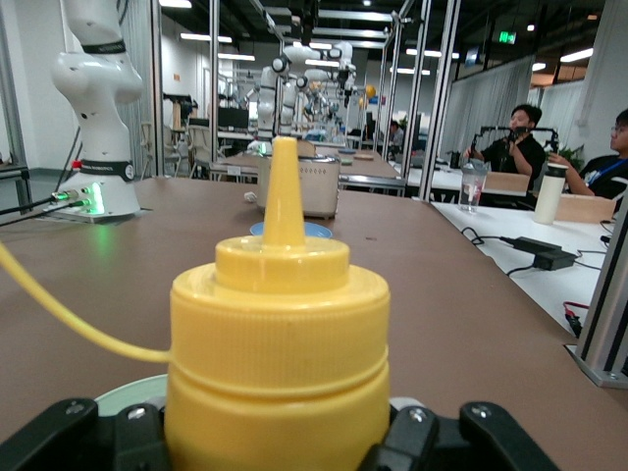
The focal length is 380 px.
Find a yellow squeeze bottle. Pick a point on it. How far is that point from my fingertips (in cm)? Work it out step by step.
Where the fingertips would meet: at (291, 375), depth ≈ 16.4 cm
Yellow squeeze bottle: at (278, 370), depth ≈ 7.8 cm
Forward = object depth − fingertip depth = 7.8 − 16.4 = -8.6 cm
Right of the fingertips ≈ 0.3 cm
Down from the fingertips ≈ -3.2 cm
Straight-line distance = √(forward² + right² + down²) = √((-8.6)² + 0.3² + (-3.2)²) = 9.2 cm
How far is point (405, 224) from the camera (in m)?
1.200
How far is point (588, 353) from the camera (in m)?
0.497
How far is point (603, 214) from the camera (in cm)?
144.9
